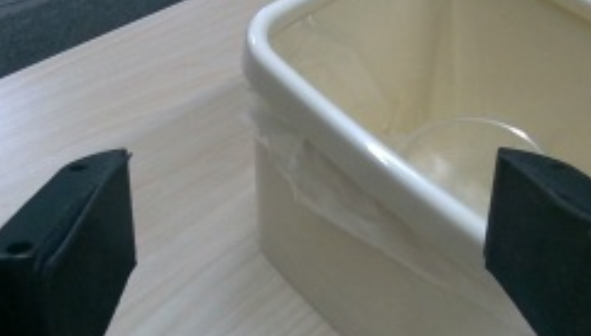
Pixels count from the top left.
Which is closer to where the photo was taken from, the spot at x=101, y=40 or the spot at x=467, y=155? Use a full sentence.
Answer:
In the depth comparison of the spot at x=101, y=40 and the spot at x=467, y=155, the closer one is the spot at x=467, y=155.
How far is the spot at x=324, y=285 from me, looking through this camera? Use a full sentence.
Answer:
The spot at x=324, y=285 sits 273 mm from the camera.
How far off is the spot at x=555, y=268 from whoever took this picture? Use a full sentence.
Answer:
Seen from the camera, the spot at x=555, y=268 lies at a depth of 81 mm.
From where the camera is, is the spot at x=373, y=256 the more distant one compared to the spot at x=158, y=155? Answer yes or no.
Answer:
No.
